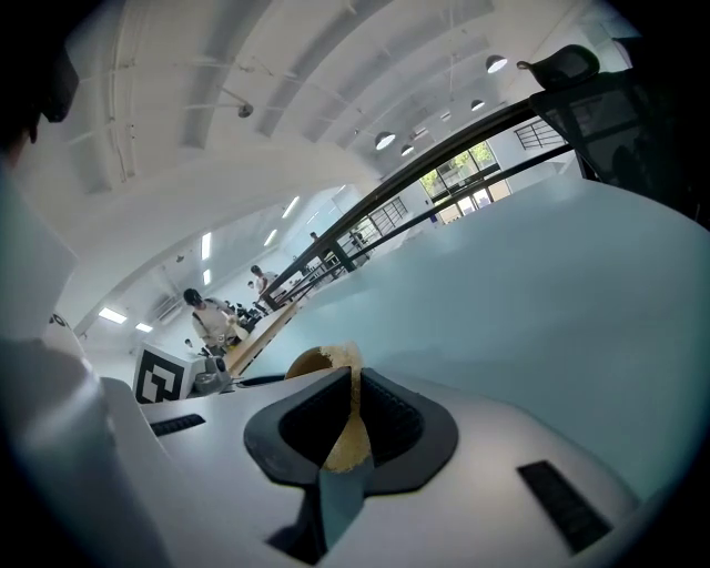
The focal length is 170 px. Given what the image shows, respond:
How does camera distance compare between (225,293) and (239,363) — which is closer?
(239,363)

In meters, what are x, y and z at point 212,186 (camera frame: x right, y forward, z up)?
(-2.097, 1.784, 1.419)

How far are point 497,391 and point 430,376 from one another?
0.235 feet

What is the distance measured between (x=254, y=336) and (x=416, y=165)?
1.603 meters

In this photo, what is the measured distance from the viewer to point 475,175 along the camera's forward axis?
4.799 metres

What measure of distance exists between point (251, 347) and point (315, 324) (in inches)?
33.67

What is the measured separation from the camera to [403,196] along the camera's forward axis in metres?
6.311

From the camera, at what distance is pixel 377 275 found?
570mm

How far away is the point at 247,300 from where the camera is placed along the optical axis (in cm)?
495.7

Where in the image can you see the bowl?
(308, 361)

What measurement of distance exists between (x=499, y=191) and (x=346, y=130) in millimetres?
5376

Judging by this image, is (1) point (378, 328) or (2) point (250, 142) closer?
(1) point (378, 328)

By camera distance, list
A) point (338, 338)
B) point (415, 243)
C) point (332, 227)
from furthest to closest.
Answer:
point (332, 227), point (415, 243), point (338, 338)

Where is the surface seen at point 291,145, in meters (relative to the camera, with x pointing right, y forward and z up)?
(-1.444, 2.942, 3.058)

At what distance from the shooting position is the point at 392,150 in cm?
506.8

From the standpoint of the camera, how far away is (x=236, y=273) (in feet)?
15.956

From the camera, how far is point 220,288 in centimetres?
448.4

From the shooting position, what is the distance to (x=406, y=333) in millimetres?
253
